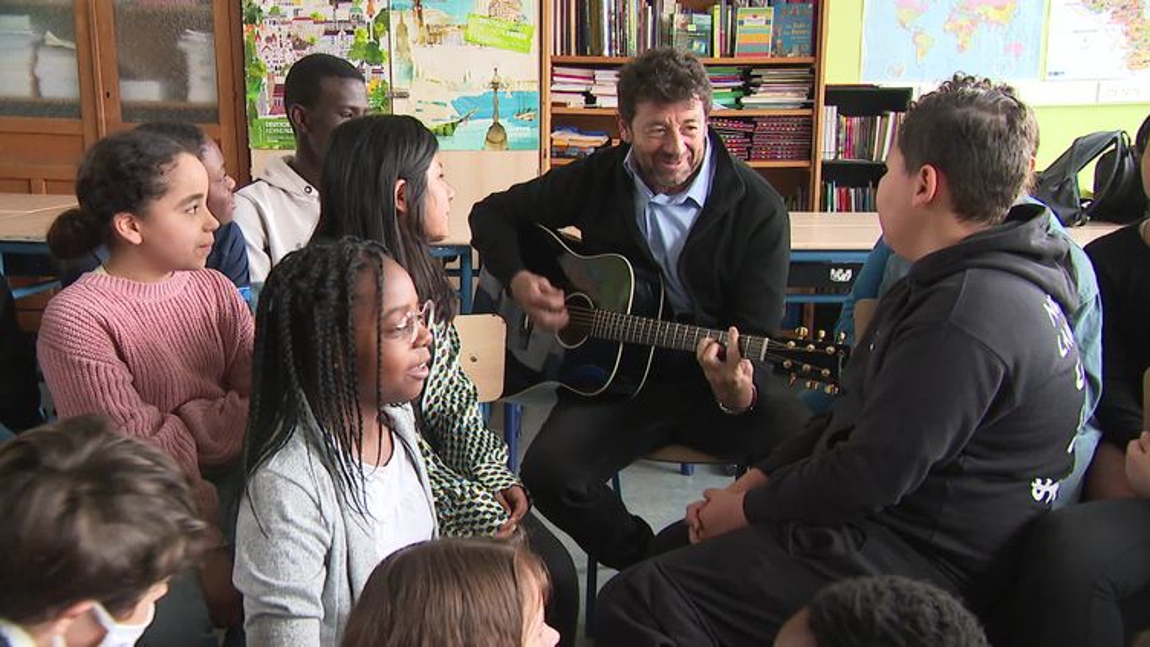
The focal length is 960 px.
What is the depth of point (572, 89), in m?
4.77
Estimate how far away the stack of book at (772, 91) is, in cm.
478.9
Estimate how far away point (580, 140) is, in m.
4.81
